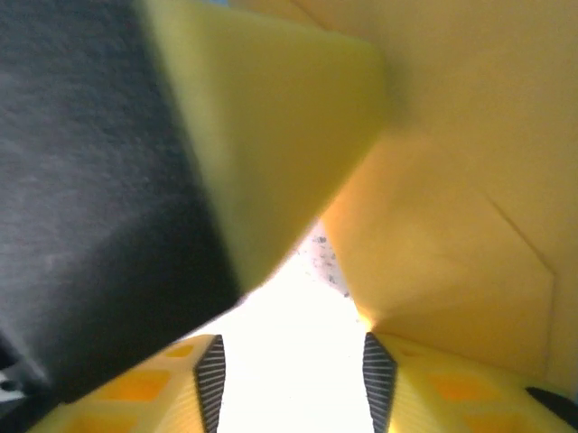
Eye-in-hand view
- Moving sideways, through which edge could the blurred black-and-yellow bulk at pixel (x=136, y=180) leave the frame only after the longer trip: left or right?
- right
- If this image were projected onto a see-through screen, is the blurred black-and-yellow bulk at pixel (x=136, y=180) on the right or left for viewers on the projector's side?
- left
